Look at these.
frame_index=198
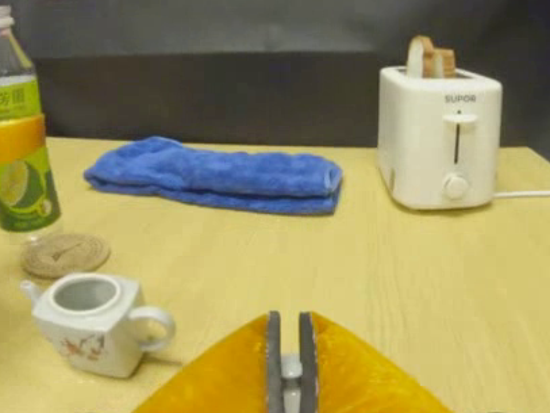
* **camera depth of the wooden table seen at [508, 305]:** 300 mm
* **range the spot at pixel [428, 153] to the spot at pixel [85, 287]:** 377 mm
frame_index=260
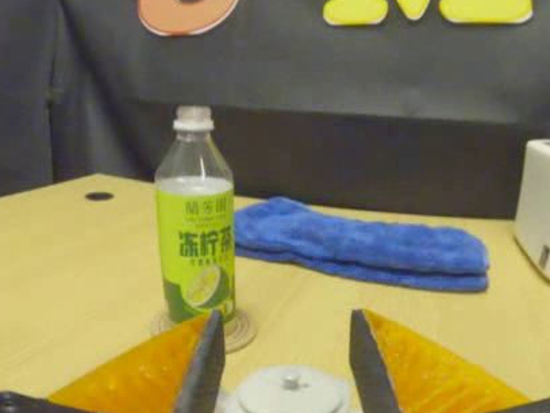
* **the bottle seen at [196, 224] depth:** 313 mm
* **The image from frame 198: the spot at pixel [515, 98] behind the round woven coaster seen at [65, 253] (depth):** 214 mm
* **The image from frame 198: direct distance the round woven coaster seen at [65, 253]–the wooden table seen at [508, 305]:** 408 mm
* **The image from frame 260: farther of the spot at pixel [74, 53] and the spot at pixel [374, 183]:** the spot at pixel [74, 53]
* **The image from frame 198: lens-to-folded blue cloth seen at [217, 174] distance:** 543 mm
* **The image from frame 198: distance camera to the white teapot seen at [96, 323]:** 226 mm
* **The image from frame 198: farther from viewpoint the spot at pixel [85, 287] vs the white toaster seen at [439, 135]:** the white toaster seen at [439, 135]
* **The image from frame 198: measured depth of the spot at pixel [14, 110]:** 254 mm
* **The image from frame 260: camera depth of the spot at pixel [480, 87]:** 604 mm
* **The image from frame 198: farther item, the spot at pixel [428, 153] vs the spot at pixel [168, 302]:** the spot at pixel [428, 153]
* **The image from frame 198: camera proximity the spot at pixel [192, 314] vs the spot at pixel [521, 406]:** the spot at pixel [521, 406]
